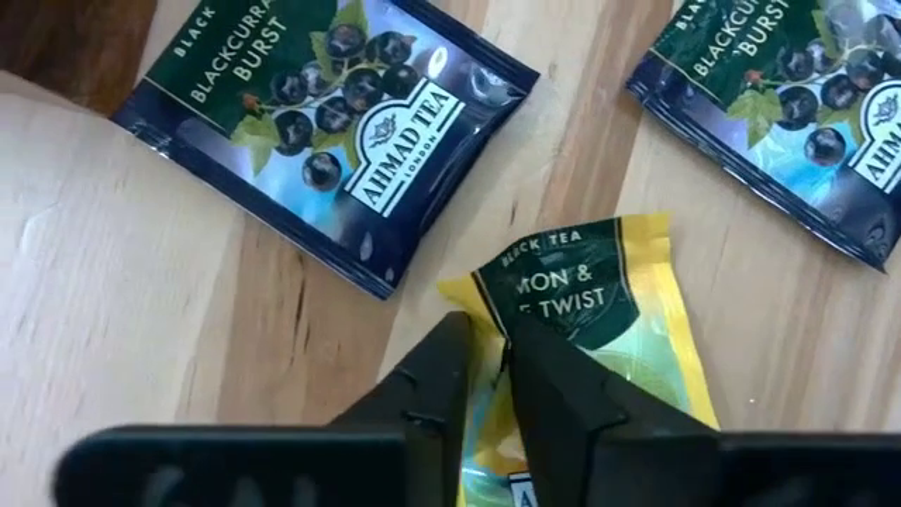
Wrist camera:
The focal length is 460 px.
Q: gripper aperture needed for the dark green label near [558, 280]? Tell me briefly.
A: Approximately 25mm.
